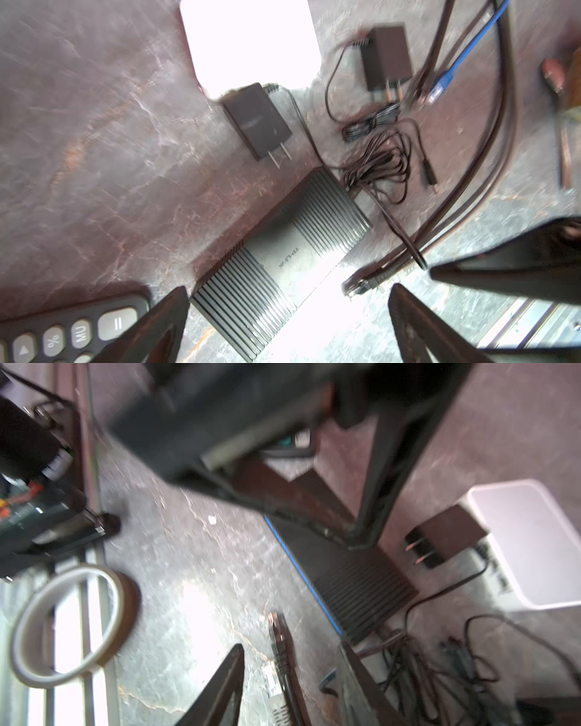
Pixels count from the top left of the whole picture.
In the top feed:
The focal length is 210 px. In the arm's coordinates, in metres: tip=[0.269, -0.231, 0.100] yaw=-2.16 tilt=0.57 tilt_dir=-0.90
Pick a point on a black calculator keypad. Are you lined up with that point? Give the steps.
Black calculator keypad: pixel (72, 329)
Where the gripper would land: (270, 257)
Gap right in the image ≈ -0.132 m
Gap up in the image ≈ -0.039 m
Image right, in the arm's axes = (cos(yaw), sin(yaw)) = (cos(-2.16), sin(-2.16)) = (-0.556, -0.831)
Image up, in the arm's axes = (-sin(yaw), cos(yaw)) = (0.831, -0.556)
Move = gap right × image right + gap up × image up = -0.132 × (-0.556, -0.831) + (-0.039) × (0.831, -0.556) = (0.041, 0.131) m
Goal = tip + move = (0.269, -0.231) + (0.041, 0.131) = (0.310, -0.100) m
Distance to move = √(0.041² + 0.131²) = 0.137 m
Lined up (within 0.02 m)? 0.137 ≥ 0.02, so no
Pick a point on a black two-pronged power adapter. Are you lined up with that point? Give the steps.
Black two-pronged power adapter: pixel (257, 122)
Where the gripper would land: (270, 257)
Gap right in the image ≈ -0.010 m
Gap up in the image ≈ 0.098 m
Image right, in the arm's axes = (cos(yaw), sin(yaw)) = (cos(-2.16), sin(-2.16)) = (-0.556, -0.831)
Image up, in the arm's axes = (-sin(yaw), cos(yaw)) = (0.831, -0.556)
Move = gap right × image right + gap up × image up = -0.010 × (-0.556, -0.831) + 0.098 × (0.831, -0.556) = (0.087, -0.046) m
Goal = tip + move = (0.269, -0.231) + (0.087, -0.046) = (0.356, -0.277) m
Distance to move = √(0.087² + (-0.046)²) = 0.098 m
Lined up (within 0.02 m)? 0.098 ≥ 0.02, so no
